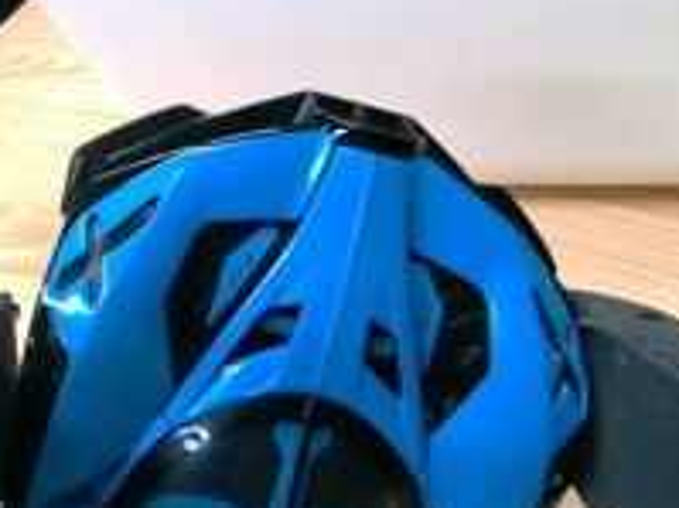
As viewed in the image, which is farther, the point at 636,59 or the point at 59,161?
the point at 59,161

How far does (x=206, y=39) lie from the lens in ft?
0.695

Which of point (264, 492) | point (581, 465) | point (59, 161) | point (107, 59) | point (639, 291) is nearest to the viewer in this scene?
point (264, 492)

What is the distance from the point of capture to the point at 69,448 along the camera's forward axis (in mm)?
71

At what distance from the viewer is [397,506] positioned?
2.92 inches

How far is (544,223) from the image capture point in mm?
214

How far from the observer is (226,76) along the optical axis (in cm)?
22.2

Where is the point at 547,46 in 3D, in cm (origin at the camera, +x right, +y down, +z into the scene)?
(4.5, -4.6, 17.4)

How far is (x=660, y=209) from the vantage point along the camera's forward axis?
0.204 m

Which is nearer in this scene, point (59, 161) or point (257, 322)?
point (257, 322)

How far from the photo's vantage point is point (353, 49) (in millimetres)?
195

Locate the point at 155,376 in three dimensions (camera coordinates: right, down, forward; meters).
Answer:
(-0.019, 0.012, 0.073)

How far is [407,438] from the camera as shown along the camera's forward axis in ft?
0.250

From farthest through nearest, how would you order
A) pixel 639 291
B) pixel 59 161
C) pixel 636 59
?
pixel 59 161
pixel 639 291
pixel 636 59

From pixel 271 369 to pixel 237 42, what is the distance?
15.4 centimetres

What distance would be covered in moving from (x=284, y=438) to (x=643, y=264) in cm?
14.7

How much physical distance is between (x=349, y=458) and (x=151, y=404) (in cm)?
2.0

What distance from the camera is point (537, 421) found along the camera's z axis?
3.21 inches

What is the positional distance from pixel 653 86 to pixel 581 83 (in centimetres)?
1.4

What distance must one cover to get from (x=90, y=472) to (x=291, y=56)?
0.504 ft

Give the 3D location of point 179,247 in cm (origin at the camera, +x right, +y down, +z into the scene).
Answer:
(-1.6, -0.1, 7.4)

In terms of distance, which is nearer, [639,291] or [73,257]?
[73,257]

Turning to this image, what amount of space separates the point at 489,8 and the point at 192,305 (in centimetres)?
12.2
